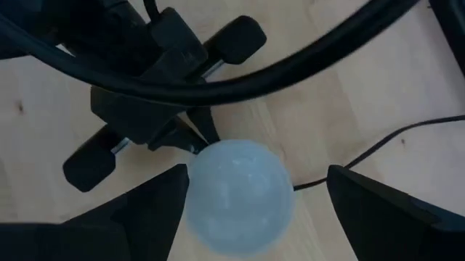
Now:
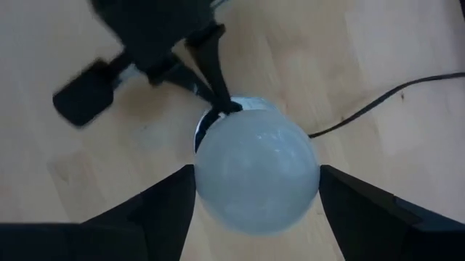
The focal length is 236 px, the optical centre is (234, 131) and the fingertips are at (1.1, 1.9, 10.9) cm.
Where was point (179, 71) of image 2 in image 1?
[177, 134]
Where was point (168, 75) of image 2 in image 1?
[164, 139]
